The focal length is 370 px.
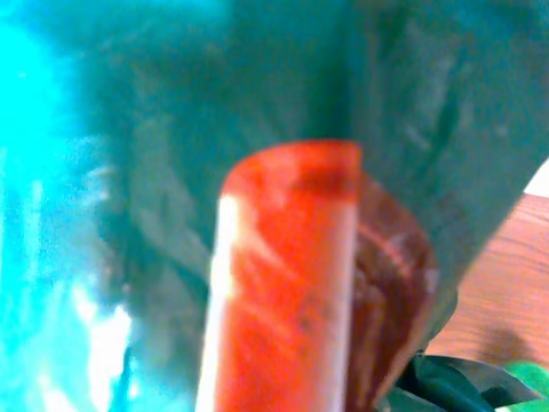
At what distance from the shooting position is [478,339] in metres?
0.584

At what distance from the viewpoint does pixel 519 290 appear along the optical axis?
0.631 meters

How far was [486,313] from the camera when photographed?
0.606 metres

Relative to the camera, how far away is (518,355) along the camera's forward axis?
57.7cm

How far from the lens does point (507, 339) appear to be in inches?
23.13

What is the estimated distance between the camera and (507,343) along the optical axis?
0.584 m

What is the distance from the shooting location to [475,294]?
62.0 centimetres

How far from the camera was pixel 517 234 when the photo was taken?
0.685 m
